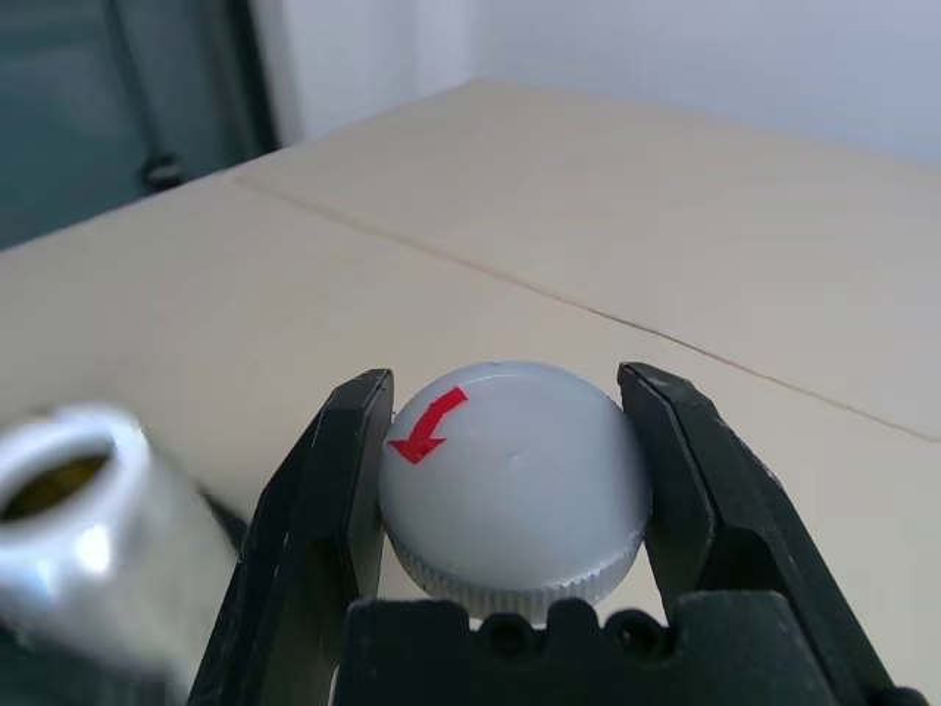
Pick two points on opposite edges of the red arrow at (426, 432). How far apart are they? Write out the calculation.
Actual span: about 1.7 cm
Edge pixels: (402, 454), (465, 397)
Apparent span = sqrt((465 - 402)^2 + (454 - 397)^2) = 85 px
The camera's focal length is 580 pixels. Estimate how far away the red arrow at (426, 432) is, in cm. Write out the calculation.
Distance = focal length * actual span / apparent span = 580 * 1.7 / 85 = 11.6 cm
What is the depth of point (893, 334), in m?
0.49
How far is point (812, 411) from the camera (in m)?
0.42
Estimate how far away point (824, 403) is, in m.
0.42
